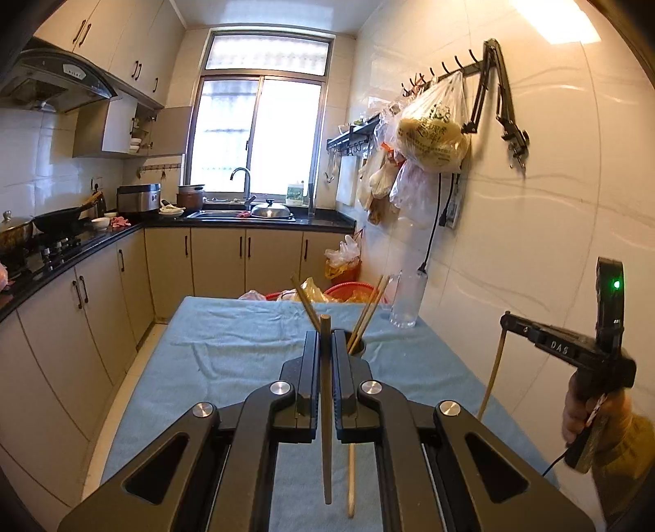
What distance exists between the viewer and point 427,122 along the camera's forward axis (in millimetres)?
592

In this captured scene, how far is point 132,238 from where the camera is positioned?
1.19 m

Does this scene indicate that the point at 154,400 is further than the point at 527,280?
No

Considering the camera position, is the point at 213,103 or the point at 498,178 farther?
the point at 213,103

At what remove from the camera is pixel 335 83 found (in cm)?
176.8

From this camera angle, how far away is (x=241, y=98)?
1749 mm

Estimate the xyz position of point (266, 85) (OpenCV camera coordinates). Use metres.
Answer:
(-0.522, -1.647, 1.726)

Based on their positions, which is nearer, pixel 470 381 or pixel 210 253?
pixel 470 381

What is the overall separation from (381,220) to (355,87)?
131.2cm

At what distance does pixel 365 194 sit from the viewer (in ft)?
4.08

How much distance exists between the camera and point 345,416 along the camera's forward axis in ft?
0.22

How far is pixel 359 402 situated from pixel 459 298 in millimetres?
771

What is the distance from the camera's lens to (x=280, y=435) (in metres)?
0.06

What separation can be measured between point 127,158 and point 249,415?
2.45 meters

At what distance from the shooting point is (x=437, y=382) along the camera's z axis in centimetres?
46.8

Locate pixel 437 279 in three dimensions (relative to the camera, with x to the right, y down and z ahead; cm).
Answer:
(39.6, 2.2, 83.8)

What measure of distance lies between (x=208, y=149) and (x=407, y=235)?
6.046 ft

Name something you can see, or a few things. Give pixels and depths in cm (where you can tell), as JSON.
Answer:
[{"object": "brown chopstick", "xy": [326, 409]}, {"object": "dark cup", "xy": [357, 347], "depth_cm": 43.3}]
